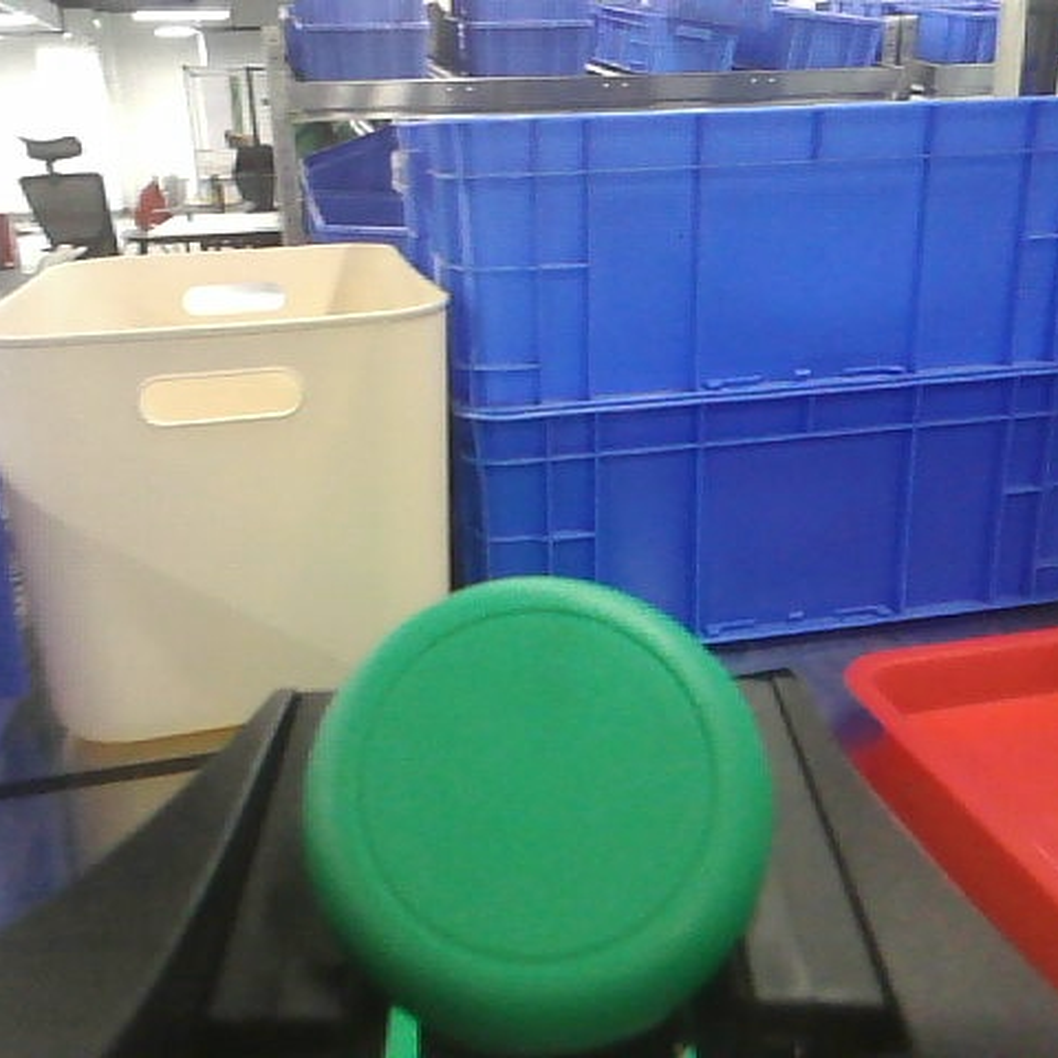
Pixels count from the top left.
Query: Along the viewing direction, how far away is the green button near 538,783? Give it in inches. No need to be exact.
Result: 3 in.
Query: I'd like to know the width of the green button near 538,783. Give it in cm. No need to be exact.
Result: 3 cm.
